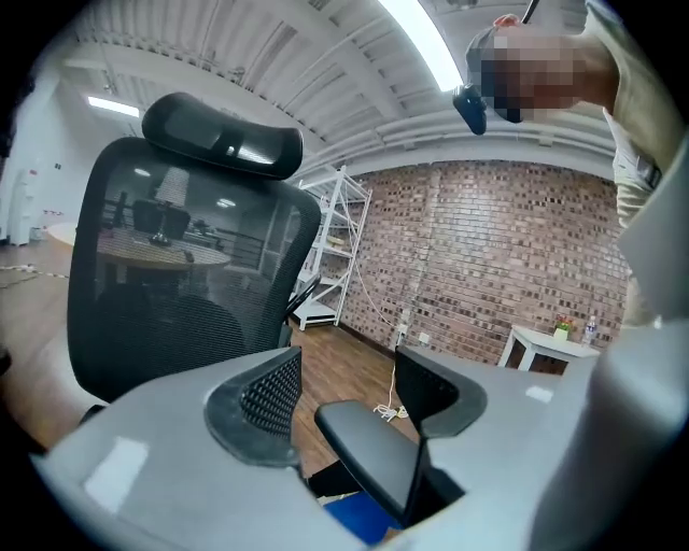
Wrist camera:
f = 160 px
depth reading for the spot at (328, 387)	1.0 m
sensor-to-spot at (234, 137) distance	0.2 m
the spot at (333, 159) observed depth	2.6 m
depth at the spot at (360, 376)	1.2 m
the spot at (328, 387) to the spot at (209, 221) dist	1.2 m
